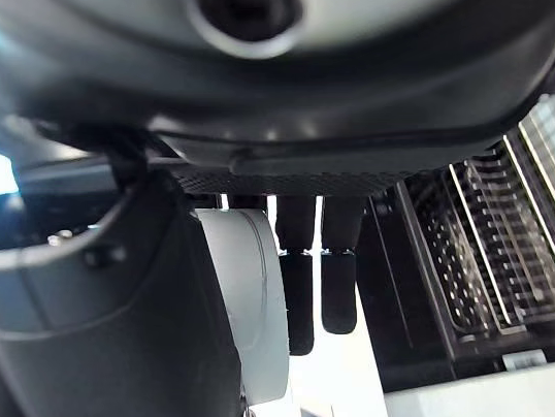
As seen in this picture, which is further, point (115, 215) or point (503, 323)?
point (503, 323)

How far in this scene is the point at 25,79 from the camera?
0.045 metres

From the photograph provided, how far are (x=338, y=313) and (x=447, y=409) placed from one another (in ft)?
0.817

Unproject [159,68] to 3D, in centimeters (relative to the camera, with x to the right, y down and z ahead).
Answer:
(-1.7, -2.0, 4.6)

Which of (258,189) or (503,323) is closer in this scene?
(258,189)

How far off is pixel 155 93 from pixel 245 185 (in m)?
0.039

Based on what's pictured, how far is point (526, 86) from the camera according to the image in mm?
50

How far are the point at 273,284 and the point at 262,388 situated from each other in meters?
0.036

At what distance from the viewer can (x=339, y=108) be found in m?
0.051

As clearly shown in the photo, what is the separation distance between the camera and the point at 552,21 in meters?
0.043

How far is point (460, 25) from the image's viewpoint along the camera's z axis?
0.044 m

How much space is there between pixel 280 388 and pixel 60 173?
0.093m

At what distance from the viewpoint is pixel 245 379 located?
9.7cm

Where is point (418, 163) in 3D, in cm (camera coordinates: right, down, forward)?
(2.9, -0.9, 6.3)

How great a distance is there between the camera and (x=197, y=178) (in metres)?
0.074

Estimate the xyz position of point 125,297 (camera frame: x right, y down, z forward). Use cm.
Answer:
(-2.2, 1.3, 4.5)

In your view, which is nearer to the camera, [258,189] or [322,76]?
[322,76]

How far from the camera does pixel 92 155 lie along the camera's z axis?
0.160ft

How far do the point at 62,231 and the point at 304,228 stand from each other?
4.11 inches

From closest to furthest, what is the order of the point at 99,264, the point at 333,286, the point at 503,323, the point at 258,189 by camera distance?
the point at 99,264 < the point at 258,189 < the point at 333,286 < the point at 503,323

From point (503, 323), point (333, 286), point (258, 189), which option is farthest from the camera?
point (503, 323)

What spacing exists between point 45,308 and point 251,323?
6.5 cm

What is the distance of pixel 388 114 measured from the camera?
0.052m
